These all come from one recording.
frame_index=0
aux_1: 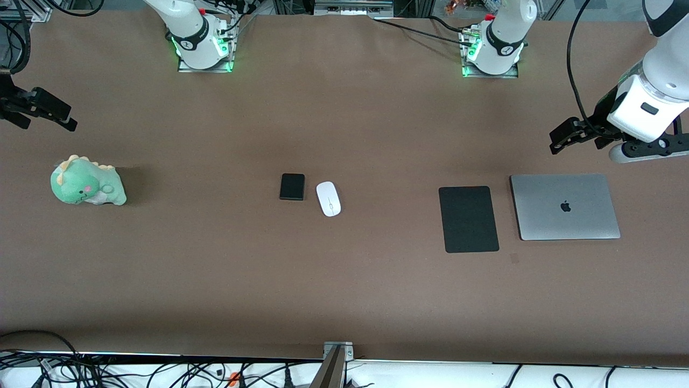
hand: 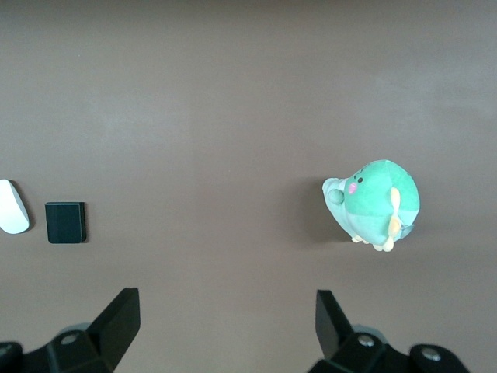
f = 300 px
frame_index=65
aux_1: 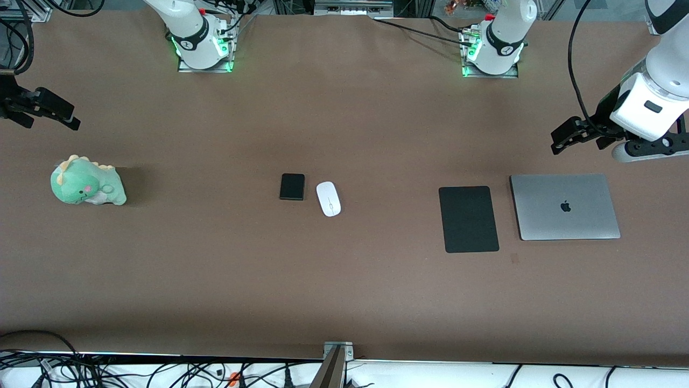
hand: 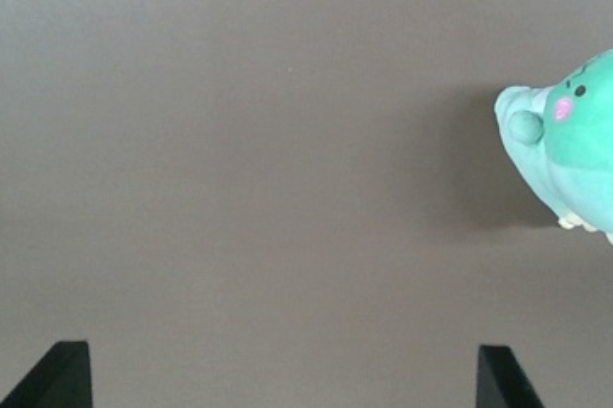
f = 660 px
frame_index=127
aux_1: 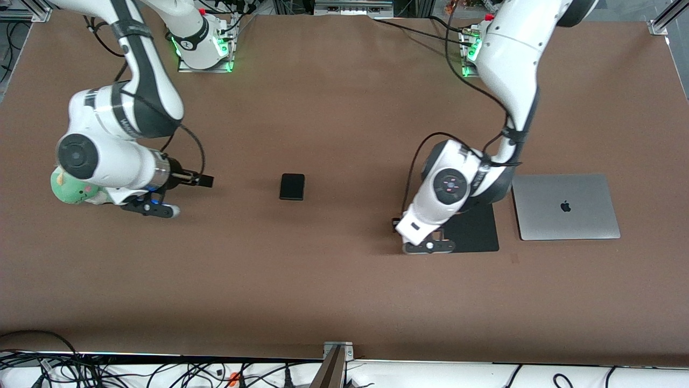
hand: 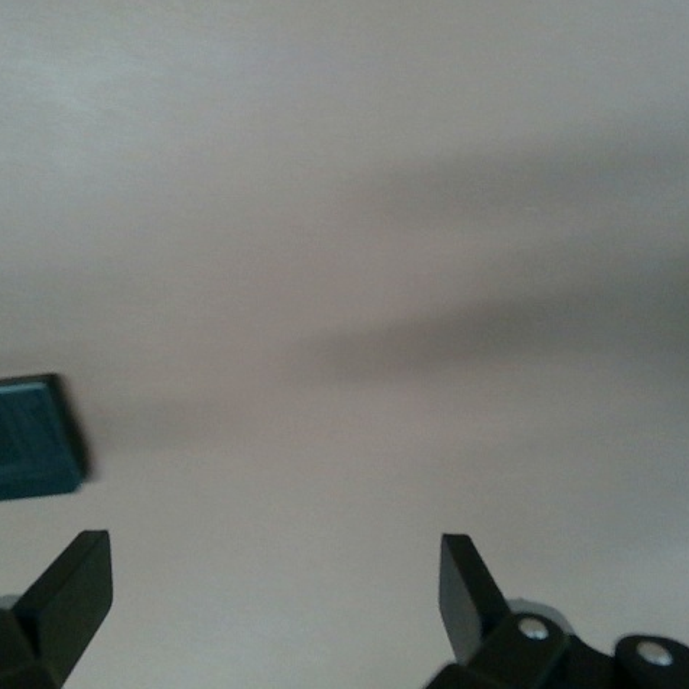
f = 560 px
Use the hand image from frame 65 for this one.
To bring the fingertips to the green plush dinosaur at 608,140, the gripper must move 7.3 in to the right, 0.7 in up and 9.9 in forward.
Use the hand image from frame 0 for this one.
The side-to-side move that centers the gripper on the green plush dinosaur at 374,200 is 7.3 in to the right.
